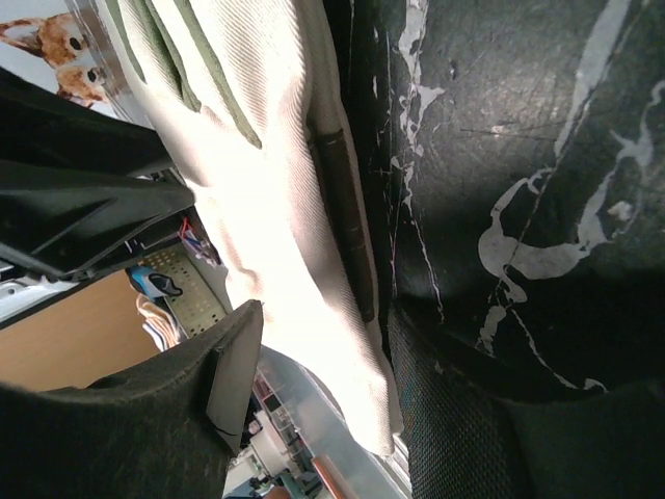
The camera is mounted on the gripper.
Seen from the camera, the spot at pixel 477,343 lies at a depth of 11.8 centimetres.
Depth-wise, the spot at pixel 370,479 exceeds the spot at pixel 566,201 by 29.1 centimetres.
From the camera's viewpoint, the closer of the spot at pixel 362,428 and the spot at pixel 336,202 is the spot at pixel 336,202.
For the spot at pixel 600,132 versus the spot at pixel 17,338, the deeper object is the spot at pixel 17,338.
